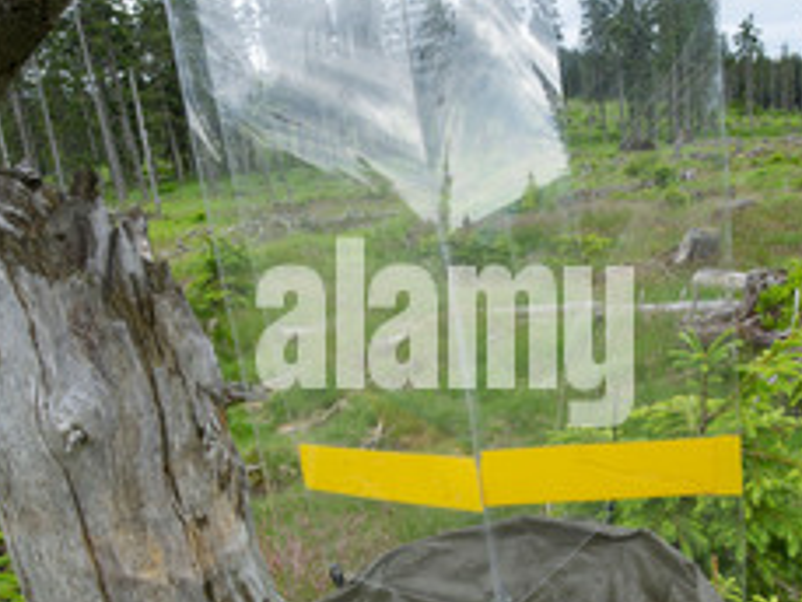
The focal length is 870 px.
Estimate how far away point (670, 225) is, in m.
0.723
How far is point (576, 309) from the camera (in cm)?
76.2
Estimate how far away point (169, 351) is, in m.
0.887
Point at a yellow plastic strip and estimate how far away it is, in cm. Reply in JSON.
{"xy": [534, 474], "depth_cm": 75.8}
